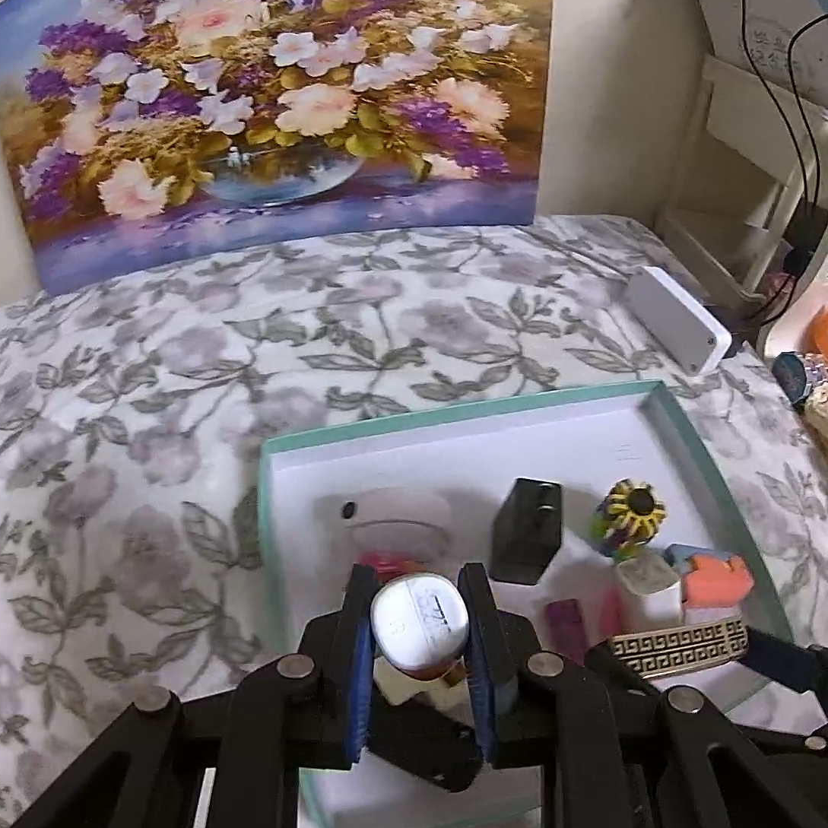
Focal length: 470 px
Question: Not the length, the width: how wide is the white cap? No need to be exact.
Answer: 2 cm

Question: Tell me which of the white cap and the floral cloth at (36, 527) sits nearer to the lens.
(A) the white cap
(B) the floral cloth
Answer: (A)

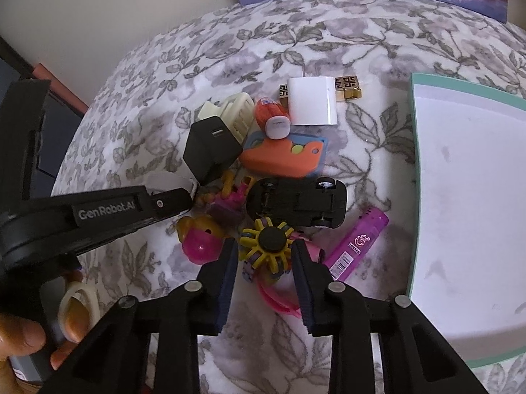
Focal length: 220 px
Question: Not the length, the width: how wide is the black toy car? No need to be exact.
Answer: 4 cm

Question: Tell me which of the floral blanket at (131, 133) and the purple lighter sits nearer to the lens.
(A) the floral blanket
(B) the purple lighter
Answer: (B)

